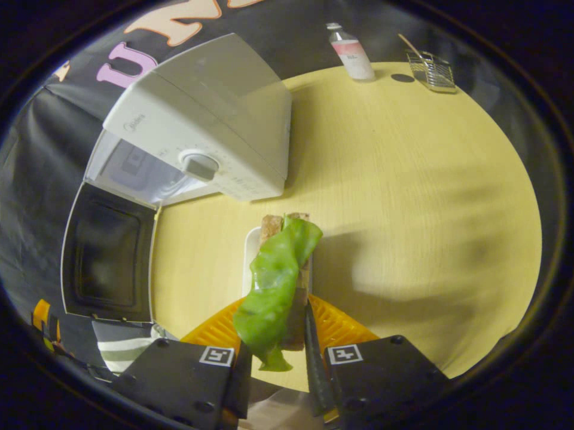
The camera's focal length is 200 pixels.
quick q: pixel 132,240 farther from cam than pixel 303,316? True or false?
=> True.
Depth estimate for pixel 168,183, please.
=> 37.4 cm.
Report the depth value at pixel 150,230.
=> 41.6 cm.
